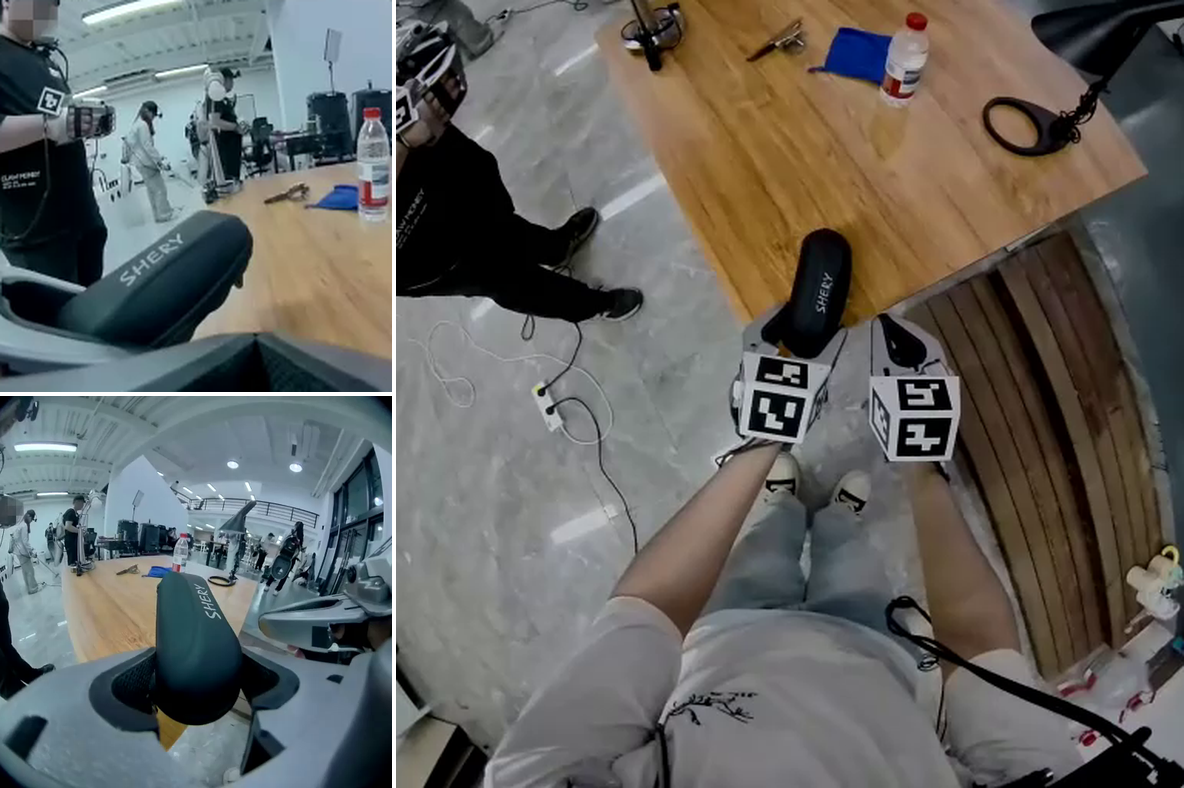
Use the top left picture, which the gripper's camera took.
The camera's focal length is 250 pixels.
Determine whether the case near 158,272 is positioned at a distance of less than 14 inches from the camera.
yes
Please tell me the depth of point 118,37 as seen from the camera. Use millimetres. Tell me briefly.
Looking through the camera, point 118,37 is about 3655 millimetres away.
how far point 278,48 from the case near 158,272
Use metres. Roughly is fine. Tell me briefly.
Taking depth into account, point 278,48 and the case near 158,272 are 3.92 metres apart.
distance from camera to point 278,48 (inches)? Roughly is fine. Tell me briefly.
Along the camera's viewing axis, point 278,48 is 126 inches out.
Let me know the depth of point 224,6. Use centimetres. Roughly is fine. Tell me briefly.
From the lens, point 224,6 is about 327 centimetres away.
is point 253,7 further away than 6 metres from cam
no
